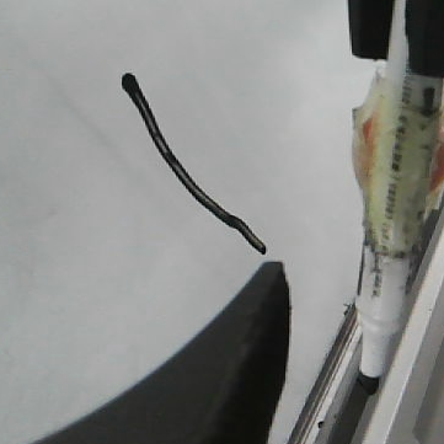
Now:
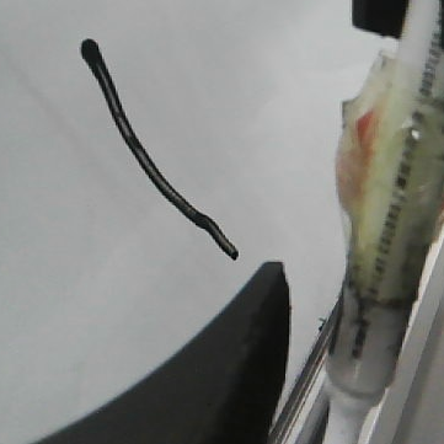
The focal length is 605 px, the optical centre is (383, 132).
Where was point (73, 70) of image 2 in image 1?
[115, 99]
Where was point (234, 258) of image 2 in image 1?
[263, 253]
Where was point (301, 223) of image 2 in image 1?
[323, 219]
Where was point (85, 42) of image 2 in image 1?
[125, 76]
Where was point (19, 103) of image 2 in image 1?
[73, 131]
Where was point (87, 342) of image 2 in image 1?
[141, 328]
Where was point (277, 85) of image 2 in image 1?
[293, 97]
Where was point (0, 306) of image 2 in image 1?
[69, 300]
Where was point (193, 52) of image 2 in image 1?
[217, 74]
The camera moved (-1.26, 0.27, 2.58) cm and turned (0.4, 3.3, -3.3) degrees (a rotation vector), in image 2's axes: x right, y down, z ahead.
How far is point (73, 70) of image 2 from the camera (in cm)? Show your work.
Match in image 1: (115, 99)
Lens distortion: small
Without the rotation = (115, 99) rotated by (-0.4, -3.3, 3.3) degrees = (75, 86)
Parallax in y = 86 − 70 = 16 px
Pixels from centre = 86 − 132 = -46 px
Depth = (focal length × move down − pixels from centre × move ahead) ÷ parallax = (605 × 0.27 − (-46) × 2.58) ÷ 16 = (163.35 − (-118.68)) ÷ 16 = 282.03 ÷ 16 = 17.6 cm
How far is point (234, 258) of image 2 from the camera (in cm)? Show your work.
Match in image 1: (263, 253)
Lens distortion: small
Without the rotation = (263, 253) rotated by (-0.4, -3.3, 3.3) degrees = (219, 251)
Parallax in x = 219 − 234 = -15 px
Pixels from centre = 219 − 383 = -164 px
Depth = (focal length × move right − pixels from centre × move ahead) ÷ parallax = (605 × (-1.26) − (-164) × 2.58) ÷ (-15) = (-762.3 − (-423.12)) ÷ (-15) = -339.18 ÷ (-15) = 22.6 cm
